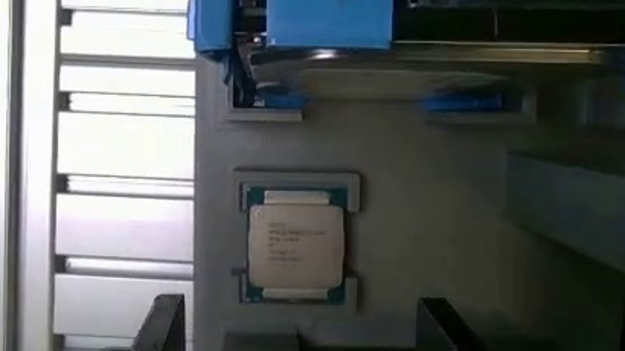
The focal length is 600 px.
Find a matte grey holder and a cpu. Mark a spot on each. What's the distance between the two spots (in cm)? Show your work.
Matte grey holder: pixel (436, 211), depth ≈ 27.8 cm
Cpu: pixel (294, 240), depth ≈ 26.7 cm
Gap in the image plane ≈ 6.8 cm
Depth gap = 27.8 − 26.7 = 1.1 cm
Total distance = √(gap in the image plane² + depth gap²) = √(6.8² + 1.1²) = 6.9 cm
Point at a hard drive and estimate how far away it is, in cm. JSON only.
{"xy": [557, 22], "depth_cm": 12.6}
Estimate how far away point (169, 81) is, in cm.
28.5
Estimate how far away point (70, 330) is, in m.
0.293
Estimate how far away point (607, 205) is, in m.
0.185
